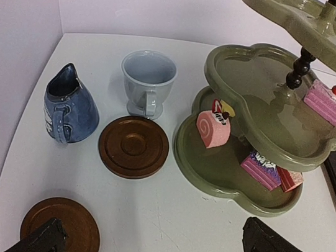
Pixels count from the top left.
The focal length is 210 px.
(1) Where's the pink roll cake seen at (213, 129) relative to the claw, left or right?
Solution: Right
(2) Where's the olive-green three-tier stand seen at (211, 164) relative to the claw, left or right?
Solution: Right
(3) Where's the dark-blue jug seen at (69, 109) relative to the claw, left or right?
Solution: Left
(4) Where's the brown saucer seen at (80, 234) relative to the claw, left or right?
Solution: Left
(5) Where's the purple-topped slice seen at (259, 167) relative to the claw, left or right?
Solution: Right
